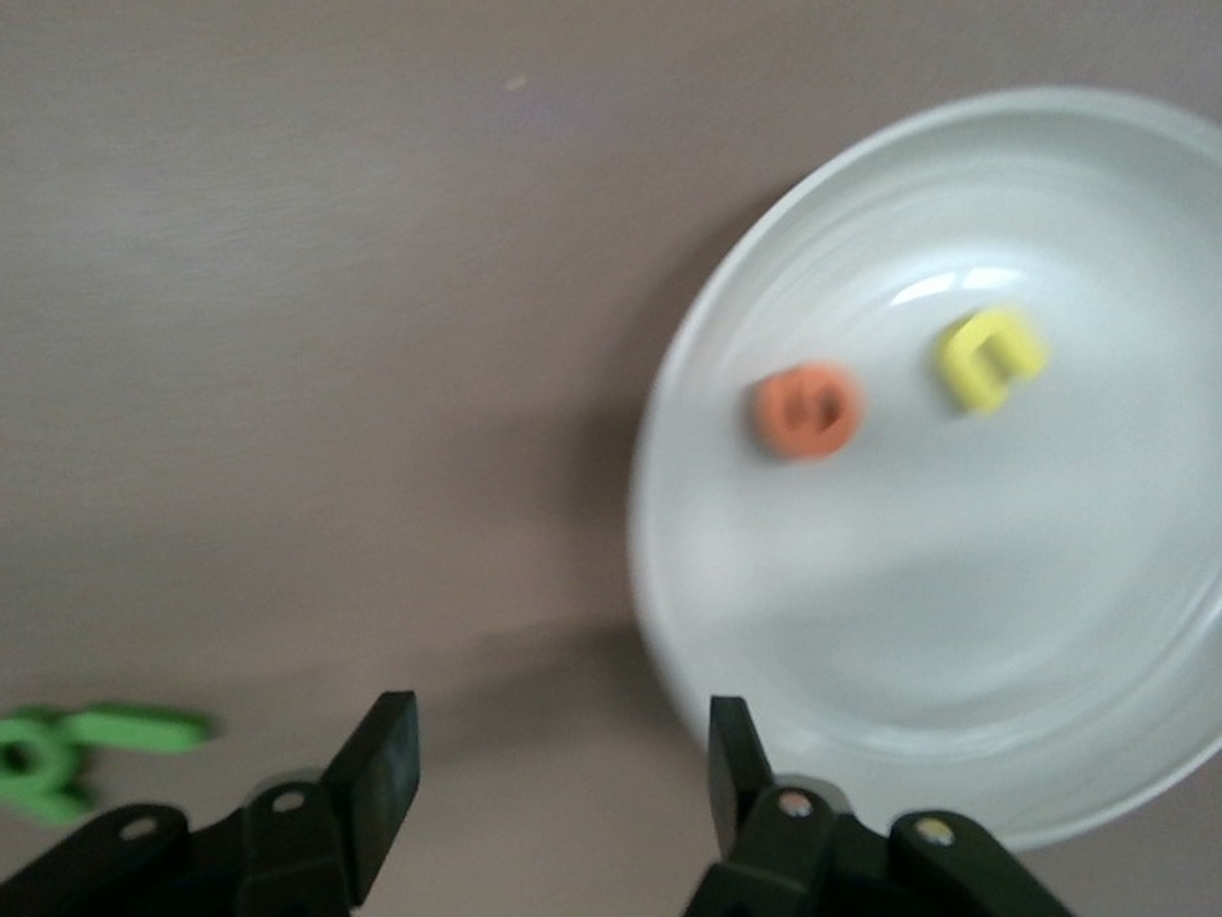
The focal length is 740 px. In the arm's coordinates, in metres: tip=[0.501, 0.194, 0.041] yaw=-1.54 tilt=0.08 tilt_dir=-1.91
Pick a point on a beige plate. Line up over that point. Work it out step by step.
Beige plate: at (917, 631)
Where the gripper would land: (564, 643)
Gap right in the image ≈ 0.104 m
Gap up in the image ≈ 0.001 m
Image right, in the arm's axes = (cos(yaw), sin(yaw)) = (cos(-1.54), sin(-1.54)) = (0.031, -1.000)
Image up, in the arm's axes = (-sin(yaw), cos(yaw)) = (1.000, 0.031)
Move = gap right × image right + gap up × image up = 0.104 × (0.031, -1.000) + 0.001 × (1.000, 0.031) = (0.004, -0.104) m
New position = tip + move = (0.501, 0.194) + (0.004, -0.104) = (0.505, 0.090) m
Distance to move = √(0.004² + (-0.104)²) = 0.104 m
Lined up before the move (within 0.02 m)? 0.104 ≥ 0.02, so no
